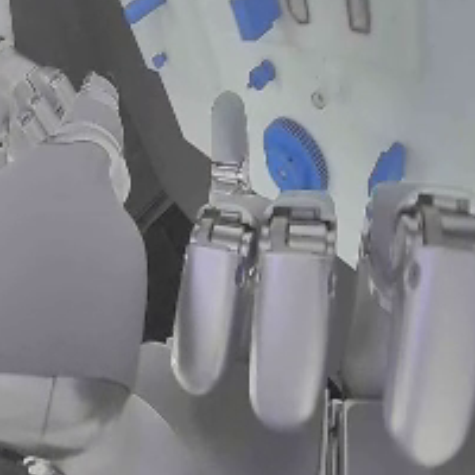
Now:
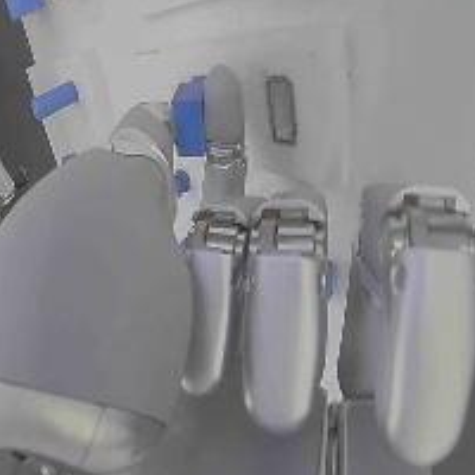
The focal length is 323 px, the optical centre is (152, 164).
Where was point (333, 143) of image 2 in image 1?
[403, 32]
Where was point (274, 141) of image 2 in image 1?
[351, 30]
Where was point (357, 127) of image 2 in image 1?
[425, 18]
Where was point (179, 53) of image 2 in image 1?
out of view
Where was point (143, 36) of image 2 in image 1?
out of view
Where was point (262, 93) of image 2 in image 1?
out of view
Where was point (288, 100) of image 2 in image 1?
out of view
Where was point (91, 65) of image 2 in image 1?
out of view
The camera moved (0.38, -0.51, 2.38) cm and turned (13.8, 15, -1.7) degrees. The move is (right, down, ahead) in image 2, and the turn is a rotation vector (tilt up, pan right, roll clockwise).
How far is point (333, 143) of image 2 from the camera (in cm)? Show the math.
In image 1: (403, 32)
Lens distortion: too large to triangulate
Depth ≈ 11.0 cm
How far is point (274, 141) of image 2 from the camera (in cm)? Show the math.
In image 1: (351, 30)
Lens distortion: too large to triangulate
Depth ≈ 13.2 cm
